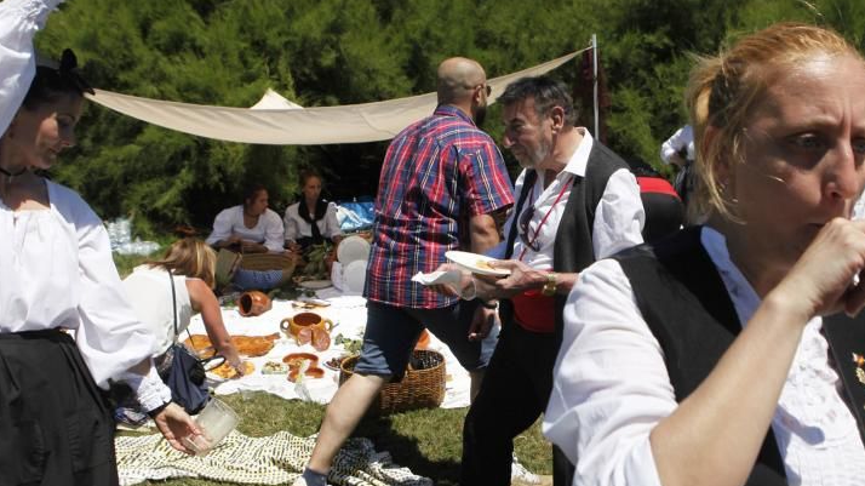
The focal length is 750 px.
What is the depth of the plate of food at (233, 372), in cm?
532.4
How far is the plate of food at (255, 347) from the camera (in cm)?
590.6
